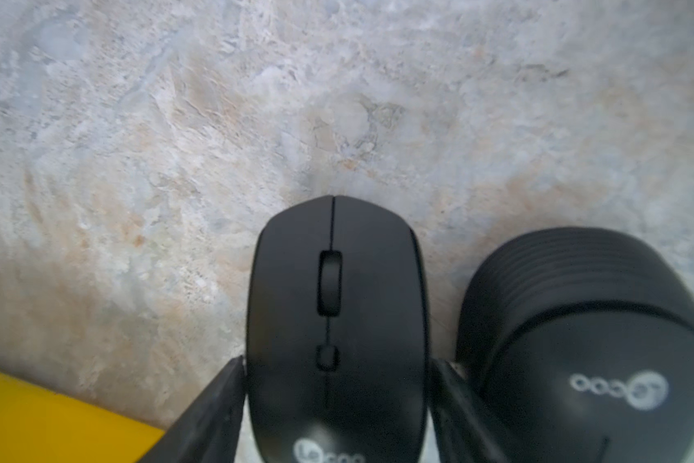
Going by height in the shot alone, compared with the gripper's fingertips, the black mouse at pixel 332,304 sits higher.
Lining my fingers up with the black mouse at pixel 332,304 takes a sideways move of 0.005 metres to the left.
